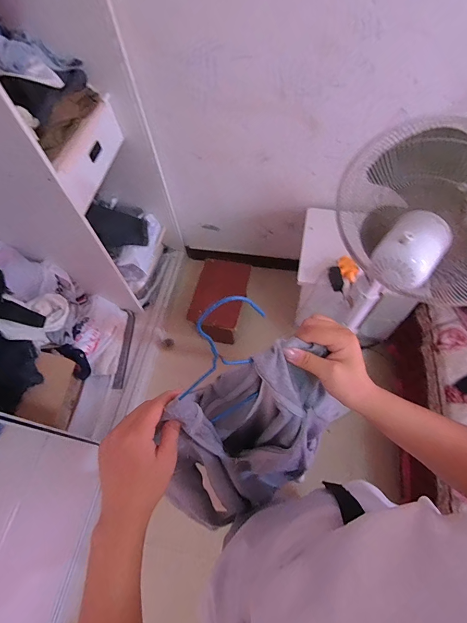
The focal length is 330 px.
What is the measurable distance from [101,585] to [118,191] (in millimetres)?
1494

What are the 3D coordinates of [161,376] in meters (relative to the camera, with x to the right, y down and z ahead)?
(-0.354, 0.323, 1.628)

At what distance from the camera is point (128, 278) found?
149.0cm

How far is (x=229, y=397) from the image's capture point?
0.446 m

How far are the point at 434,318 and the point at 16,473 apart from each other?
1.453 m

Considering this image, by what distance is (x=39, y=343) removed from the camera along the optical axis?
1.199 meters

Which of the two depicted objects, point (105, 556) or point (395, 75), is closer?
point (105, 556)

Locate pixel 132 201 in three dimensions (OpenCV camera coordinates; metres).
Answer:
(-0.476, -0.518, 1.548)

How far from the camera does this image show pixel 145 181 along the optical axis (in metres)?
1.466

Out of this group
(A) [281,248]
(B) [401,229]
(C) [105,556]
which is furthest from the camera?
(A) [281,248]

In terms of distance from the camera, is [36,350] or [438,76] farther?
[36,350]

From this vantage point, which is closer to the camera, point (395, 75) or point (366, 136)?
point (395, 75)

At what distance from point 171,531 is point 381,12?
1835mm

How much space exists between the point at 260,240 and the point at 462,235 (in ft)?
3.600

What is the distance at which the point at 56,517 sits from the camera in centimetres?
105.4

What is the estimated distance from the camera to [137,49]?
1015 millimetres

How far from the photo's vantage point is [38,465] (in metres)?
1.026

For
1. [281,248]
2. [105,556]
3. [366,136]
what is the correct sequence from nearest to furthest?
[105,556], [366,136], [281,248]

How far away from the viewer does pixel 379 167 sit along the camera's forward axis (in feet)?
2.264

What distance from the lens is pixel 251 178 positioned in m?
1.418

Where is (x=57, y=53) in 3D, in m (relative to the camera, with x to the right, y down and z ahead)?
(-0.541, -0.791, 1.011)

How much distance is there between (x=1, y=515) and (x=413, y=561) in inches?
40.79

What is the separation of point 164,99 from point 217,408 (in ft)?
3.745
